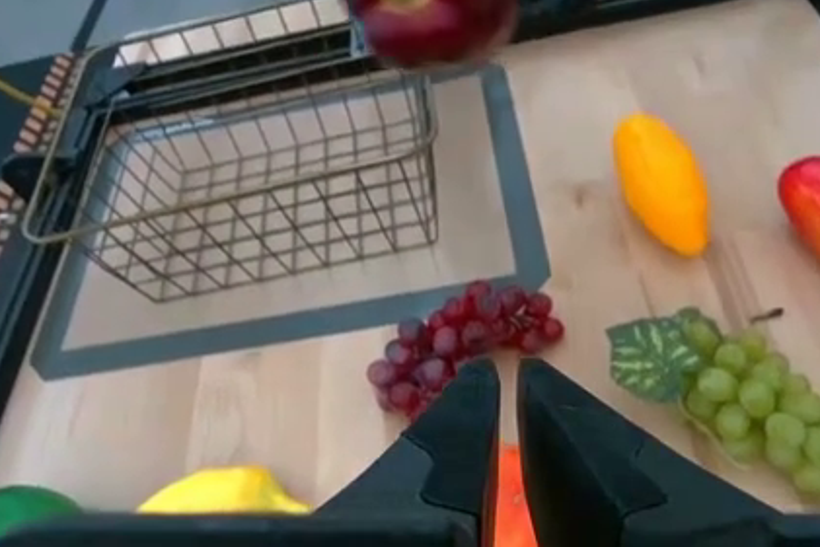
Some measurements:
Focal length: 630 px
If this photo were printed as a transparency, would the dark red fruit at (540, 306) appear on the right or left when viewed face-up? right
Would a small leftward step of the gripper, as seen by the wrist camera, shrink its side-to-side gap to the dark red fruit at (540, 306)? no
